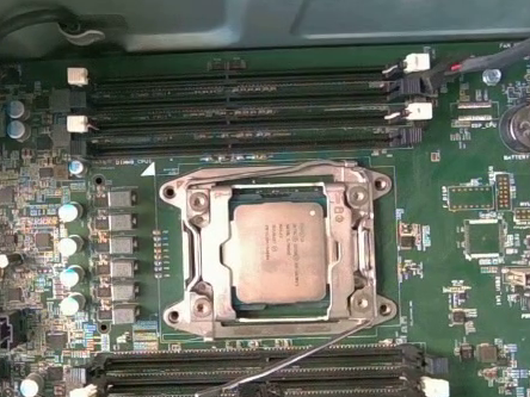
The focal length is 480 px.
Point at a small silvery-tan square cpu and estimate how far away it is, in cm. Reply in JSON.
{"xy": [272, 253], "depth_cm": 20.3}
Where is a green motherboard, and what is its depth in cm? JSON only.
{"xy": [488, 295], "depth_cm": 20.9}
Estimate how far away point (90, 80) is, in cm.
20.6
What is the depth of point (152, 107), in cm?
21.1
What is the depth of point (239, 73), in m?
0.212
